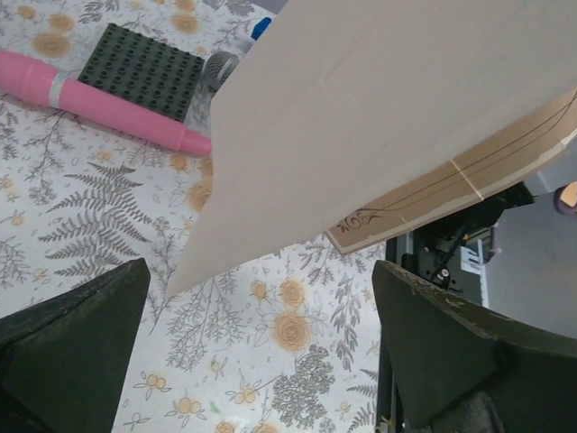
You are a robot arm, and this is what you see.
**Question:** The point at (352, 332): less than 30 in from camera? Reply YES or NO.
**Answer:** YES

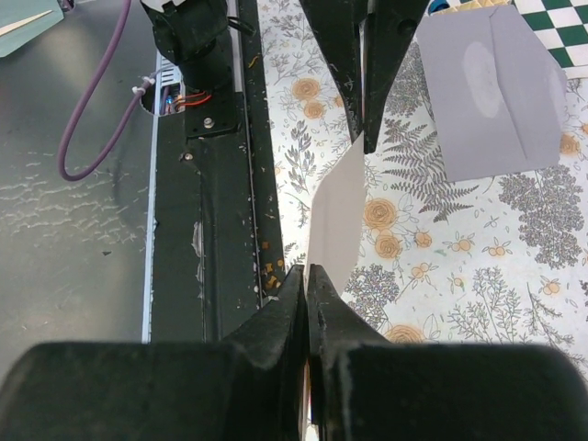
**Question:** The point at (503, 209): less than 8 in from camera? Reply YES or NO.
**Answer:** NO

